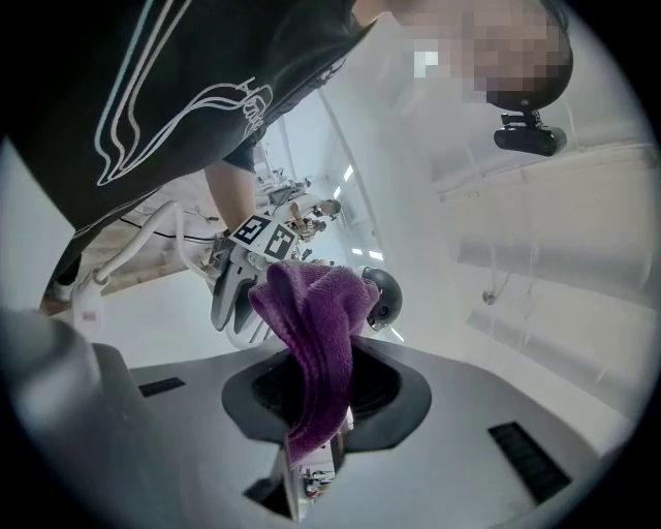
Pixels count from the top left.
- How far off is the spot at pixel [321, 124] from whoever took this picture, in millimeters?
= 3652
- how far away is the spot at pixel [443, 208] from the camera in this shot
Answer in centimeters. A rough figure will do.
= 239
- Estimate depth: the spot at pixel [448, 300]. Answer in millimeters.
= 2798
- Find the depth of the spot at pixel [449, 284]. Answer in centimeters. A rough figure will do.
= 275
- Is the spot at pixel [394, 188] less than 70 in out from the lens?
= No.
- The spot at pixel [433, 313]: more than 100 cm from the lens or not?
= Yes.
